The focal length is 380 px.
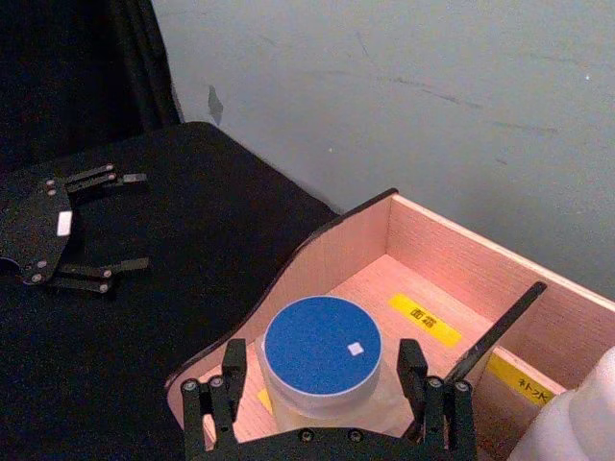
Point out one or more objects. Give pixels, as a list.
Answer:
- blue-lidded clear jar [319,358]

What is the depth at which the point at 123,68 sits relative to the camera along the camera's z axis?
0.768 metres

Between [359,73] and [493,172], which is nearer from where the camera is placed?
[493,172]

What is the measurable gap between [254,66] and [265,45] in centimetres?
5.1

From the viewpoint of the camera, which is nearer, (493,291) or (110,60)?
(493,291)

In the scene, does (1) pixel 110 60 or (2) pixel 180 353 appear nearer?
(2) pixel 180 353

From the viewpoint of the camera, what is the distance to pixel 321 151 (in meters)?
0.470

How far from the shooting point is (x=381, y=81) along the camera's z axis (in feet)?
1.119

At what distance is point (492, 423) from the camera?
0.658 feet

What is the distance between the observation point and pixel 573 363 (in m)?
0.206

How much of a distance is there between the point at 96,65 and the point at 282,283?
73.8cm

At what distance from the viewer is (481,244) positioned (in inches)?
8.65

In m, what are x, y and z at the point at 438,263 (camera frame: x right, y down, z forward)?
(0.090, 0.022, 0.254)

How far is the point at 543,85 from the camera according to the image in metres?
0.232

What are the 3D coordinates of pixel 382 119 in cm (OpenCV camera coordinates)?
(7.4, -10.6, 36.0)

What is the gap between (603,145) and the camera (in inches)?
8.65

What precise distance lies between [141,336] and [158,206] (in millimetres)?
223

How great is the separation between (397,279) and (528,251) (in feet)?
0.356
